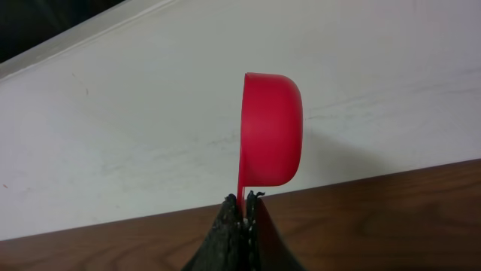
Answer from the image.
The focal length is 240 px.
What's your best estimate of how long the red plastic measuring scoop is? Use cm.
4.7 cm
Do you know how wide the red plastic measuring scoop is? Use cm.
2.5 cm
